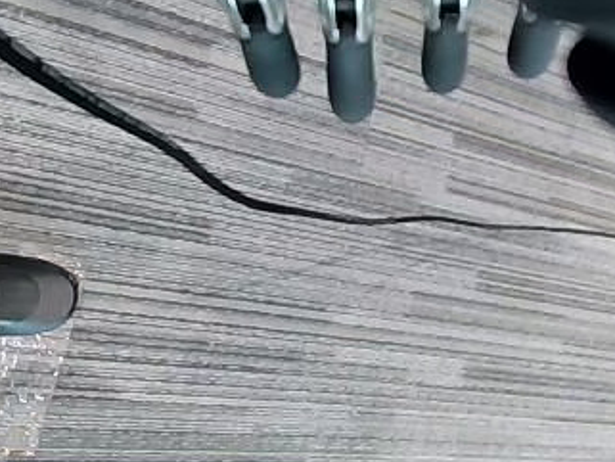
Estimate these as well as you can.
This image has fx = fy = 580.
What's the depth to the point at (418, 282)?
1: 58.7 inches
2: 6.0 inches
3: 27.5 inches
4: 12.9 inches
3: 27.5 inches
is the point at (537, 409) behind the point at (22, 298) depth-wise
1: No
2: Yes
2: Yes
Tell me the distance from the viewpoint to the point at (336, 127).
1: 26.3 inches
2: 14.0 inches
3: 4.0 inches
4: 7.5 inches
1: 26.3 inches
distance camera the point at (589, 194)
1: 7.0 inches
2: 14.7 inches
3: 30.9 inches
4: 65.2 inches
3: 30.9 inches
